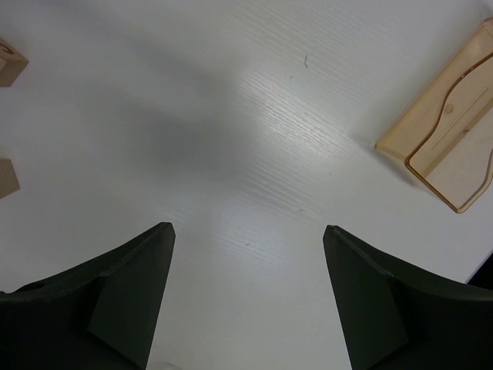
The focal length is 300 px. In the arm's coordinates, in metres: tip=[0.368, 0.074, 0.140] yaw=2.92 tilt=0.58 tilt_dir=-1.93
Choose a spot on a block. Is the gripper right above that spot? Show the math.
Block: at (9, 184)
Going straight down, the gripper lands at: (234, 166)
Error right in the picture ≈ -0.205 m
Error up in the picture ≈ -0.008 m
Picture right, in the arm's axes = (cos(yaw), sin(yaw)) = (cos(2.92), sin(2.92)) = (-0.976, 0.220)
Picture up, in the arm's axes = (-sin(yaw), cos(yaw)) = (-0.220, -0.976)
Move = error right × picture right + error up × picture up = -0.205 × (-0.976, 0.220) + (-0.008) × (-0.220, -0.976) = (0.202, -0.037) m
New position = tip + move = (0.368, 0.074) + (0.202, -0.037) = (0.570, 0.037) m
Distance to move = √(0.202² + (-0.037)²) = 0.205 m
Lined up (within 0.02 m)? 0.205 ≥ 0.02, so no
